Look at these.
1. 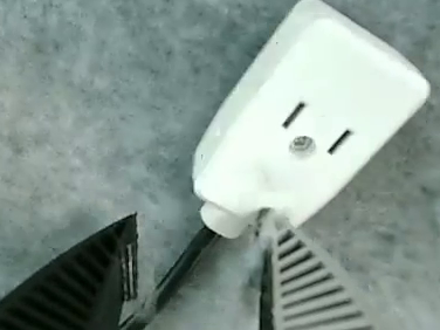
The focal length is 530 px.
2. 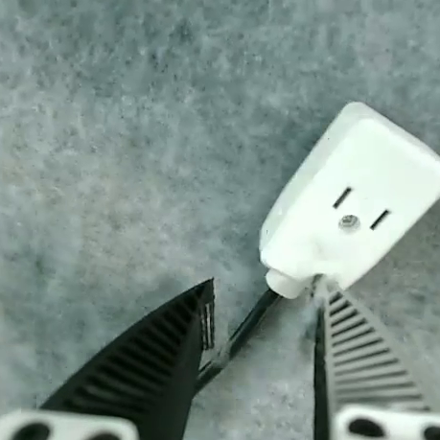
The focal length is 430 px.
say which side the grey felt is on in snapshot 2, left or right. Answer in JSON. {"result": "left"}
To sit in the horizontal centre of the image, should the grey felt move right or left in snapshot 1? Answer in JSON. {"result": "right"}
